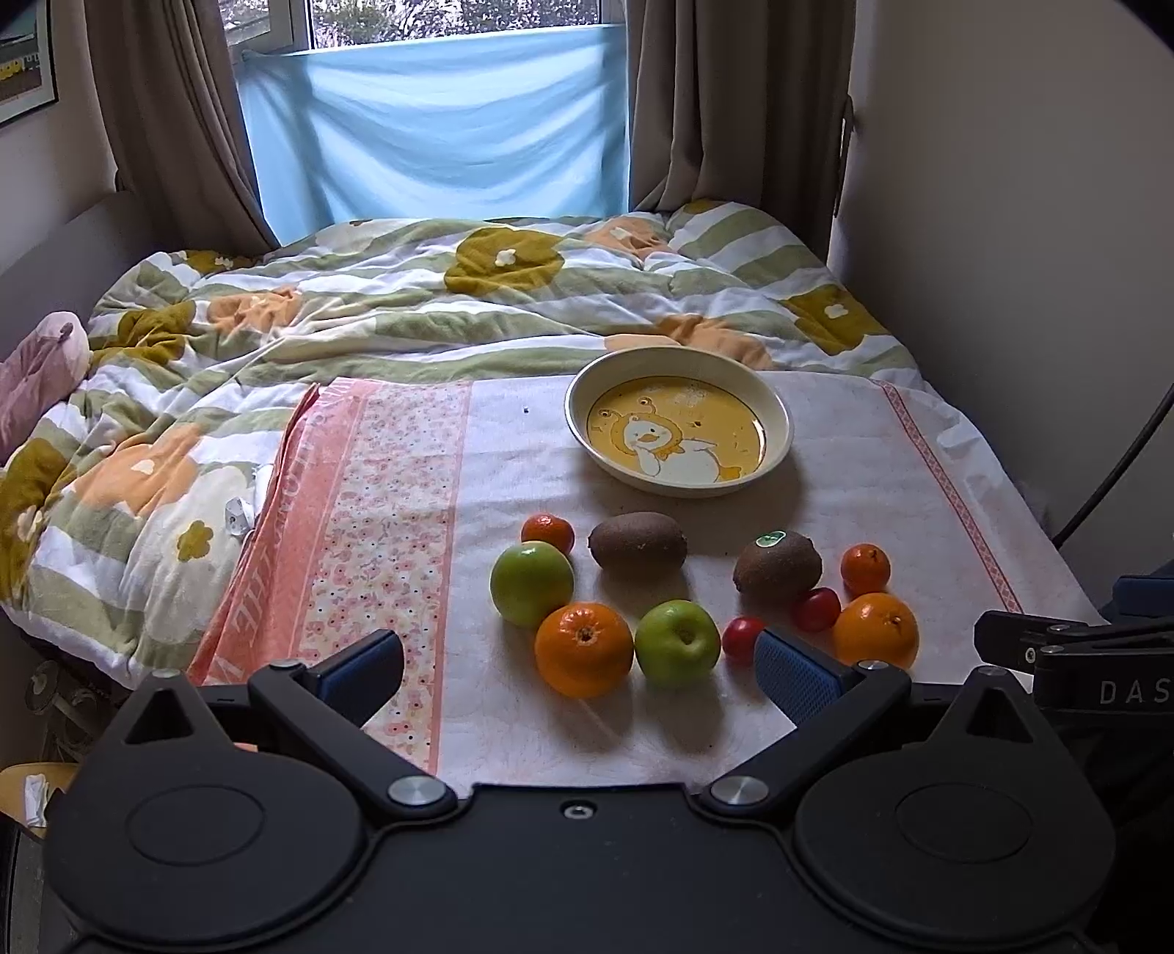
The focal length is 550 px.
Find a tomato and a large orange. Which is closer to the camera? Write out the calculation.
Tomato: pixel (817, 610), depth ≈ 34.2 cm
Large orange: pixel (585, 650), depth ≈ 30.5 cm
Compare the depths: 30.5 < 34.2
Answer: large orange
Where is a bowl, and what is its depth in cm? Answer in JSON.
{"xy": [613, 369], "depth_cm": 52.2}
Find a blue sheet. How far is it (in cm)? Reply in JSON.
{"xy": [483, 124], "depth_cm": 130.4}
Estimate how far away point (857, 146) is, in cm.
112.8
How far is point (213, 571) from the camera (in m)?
0.625
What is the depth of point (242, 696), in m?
0.084
